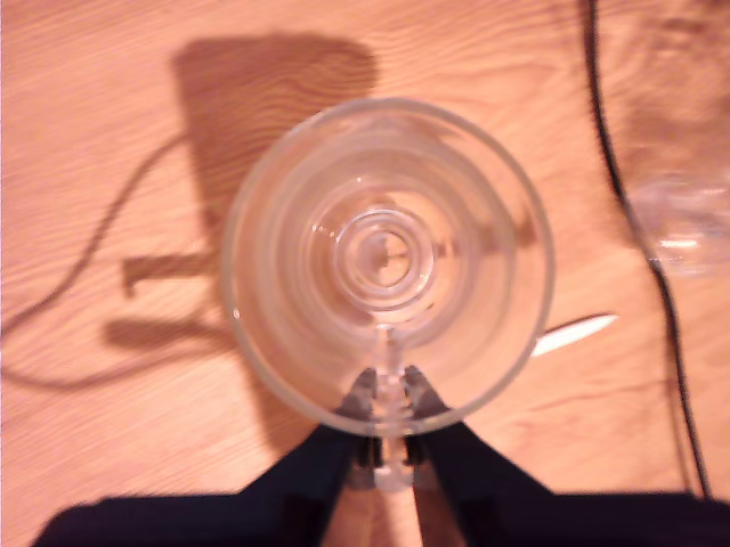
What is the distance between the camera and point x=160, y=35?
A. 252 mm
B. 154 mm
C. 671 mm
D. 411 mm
A
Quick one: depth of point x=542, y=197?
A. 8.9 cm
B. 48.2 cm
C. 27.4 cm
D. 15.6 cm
C
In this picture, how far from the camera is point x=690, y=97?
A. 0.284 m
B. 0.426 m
A
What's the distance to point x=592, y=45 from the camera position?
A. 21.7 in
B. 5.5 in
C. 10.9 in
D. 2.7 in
C
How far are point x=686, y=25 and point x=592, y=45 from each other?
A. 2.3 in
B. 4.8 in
A
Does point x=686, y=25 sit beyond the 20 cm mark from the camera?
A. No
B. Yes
B
